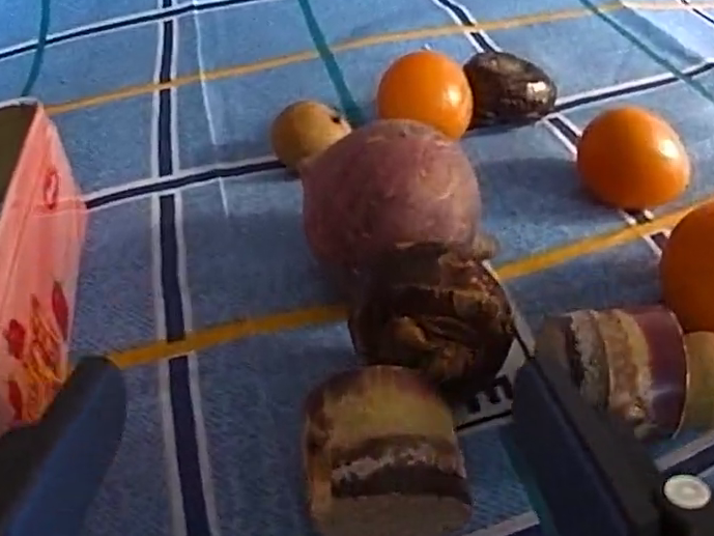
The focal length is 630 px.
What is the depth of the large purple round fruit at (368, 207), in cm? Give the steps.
Physical size ≈ 4.6 cm
Endpoints: (305, 233), (472, 165)
Apparent size = √((472 − 305)² + (233 − 165)²) = 180 px
Distance from the camera = focal length × physical size ÷ apparent size = 630 × 4.6 ÷ 180 = 16.1 cm
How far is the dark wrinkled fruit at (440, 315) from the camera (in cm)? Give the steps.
Physical size ≈ 3.8 cm
Endpoints: (362, 278), (510, 348)
Apparent size = √((510 − 362)² + (348 − 278)²) = 164 px
Distance from the camera = focal length × physical size ÷ apparent size = 630 × 3.8 ÷ 164 = 14.6 cm
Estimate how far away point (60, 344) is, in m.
0.170
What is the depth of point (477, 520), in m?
0.125
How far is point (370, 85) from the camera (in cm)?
27.4
